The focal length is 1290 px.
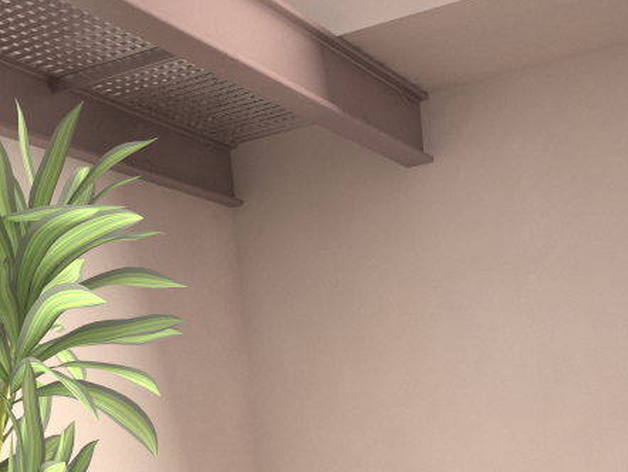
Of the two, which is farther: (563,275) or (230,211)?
(230,211)

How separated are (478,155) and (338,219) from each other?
501 millimetres

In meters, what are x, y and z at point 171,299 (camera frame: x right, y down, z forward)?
(-0.45, 0.19, 4.23)

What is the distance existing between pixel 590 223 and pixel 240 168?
123 cm

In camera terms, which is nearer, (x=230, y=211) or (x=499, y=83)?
(x=499, y=83)

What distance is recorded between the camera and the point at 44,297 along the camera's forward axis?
94.7 inches

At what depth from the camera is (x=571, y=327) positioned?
13.6 ft

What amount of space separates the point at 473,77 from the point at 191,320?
3.73ft

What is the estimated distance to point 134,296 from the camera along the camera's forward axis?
4042mm

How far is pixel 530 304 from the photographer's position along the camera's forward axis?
166 inches

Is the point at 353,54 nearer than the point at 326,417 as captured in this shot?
Yes

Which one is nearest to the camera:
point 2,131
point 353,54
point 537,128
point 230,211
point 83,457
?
point 83,457

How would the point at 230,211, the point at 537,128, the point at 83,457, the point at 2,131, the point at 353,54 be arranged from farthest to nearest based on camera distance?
the point at 230,211 > the point at 537,128 > the point at 353,54 > the point at 2,131 > the point at 83,457

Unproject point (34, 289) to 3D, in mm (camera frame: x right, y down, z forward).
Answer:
(-531, 95, 2547)

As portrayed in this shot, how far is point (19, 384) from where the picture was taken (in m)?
2.50

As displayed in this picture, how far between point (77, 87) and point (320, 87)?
660 millimetres

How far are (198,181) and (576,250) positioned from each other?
1.24 m

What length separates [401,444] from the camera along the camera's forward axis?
4327 mm

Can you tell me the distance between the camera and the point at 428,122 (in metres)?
4.44

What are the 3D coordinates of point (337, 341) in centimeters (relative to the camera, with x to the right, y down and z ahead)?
(8, 34, 448)

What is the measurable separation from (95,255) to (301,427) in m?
1.02

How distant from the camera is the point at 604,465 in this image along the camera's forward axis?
4.03 m

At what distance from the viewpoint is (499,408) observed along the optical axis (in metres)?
4.20
